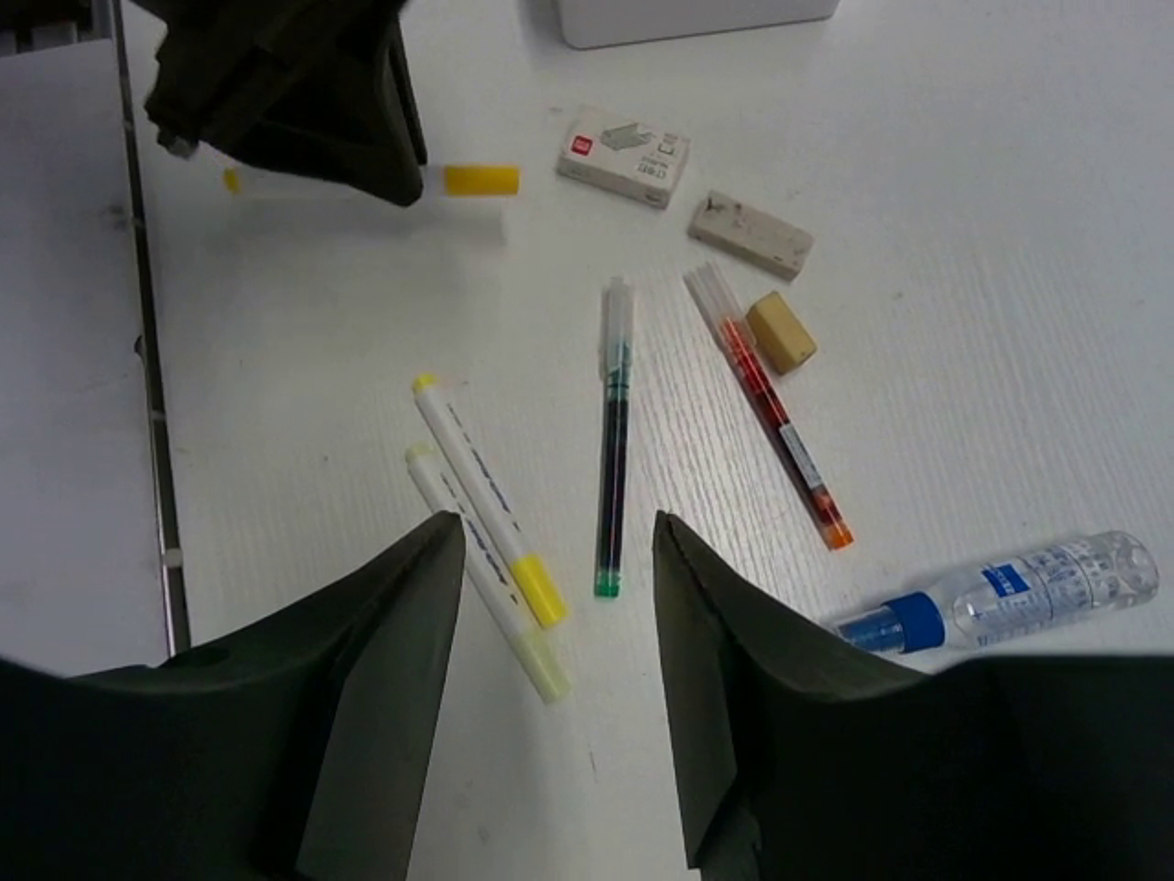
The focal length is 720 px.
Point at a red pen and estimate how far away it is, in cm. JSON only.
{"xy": [707, 285], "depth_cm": 33.0}
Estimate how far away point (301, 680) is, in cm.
6.9
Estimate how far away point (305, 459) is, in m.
0.317
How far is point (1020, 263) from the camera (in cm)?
34.1
